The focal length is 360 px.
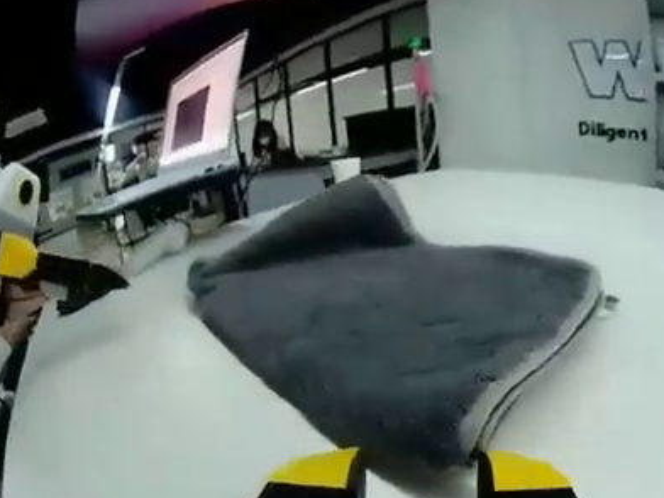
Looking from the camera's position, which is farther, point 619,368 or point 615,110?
point 615,110

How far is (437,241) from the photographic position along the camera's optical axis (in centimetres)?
42.2

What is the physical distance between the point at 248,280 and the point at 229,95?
426mm

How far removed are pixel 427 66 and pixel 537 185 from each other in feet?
7.465

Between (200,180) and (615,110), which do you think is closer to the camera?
(200,180)

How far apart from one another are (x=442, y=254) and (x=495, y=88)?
2.647 metres

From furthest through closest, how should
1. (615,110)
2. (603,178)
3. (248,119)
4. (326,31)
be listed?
1. (248,119)
2. (326,31)
3. (603,178)
4. (615,110)

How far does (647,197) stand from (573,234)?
0.394 metres

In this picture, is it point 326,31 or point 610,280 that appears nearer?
point 610,280

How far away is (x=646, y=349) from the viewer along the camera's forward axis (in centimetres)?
15.4

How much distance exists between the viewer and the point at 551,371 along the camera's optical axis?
0.165 metres

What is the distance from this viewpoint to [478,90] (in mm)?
2436

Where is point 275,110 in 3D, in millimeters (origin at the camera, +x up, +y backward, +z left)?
(2162, -5353, 962)

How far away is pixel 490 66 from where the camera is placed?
7.577ft

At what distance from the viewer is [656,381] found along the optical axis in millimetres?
127

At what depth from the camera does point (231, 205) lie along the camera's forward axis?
0.795 m

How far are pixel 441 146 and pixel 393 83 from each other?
1.365 metres

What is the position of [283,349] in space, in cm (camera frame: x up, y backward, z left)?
(-5.7, -20.3, 2.9)

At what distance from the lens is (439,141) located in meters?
2.772

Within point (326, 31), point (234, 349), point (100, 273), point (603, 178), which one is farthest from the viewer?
point (326, 31)

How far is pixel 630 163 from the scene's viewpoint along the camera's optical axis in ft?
5.841

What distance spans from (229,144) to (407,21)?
3.640 m

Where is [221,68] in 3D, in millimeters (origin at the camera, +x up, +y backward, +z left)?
(346, -611, 228)
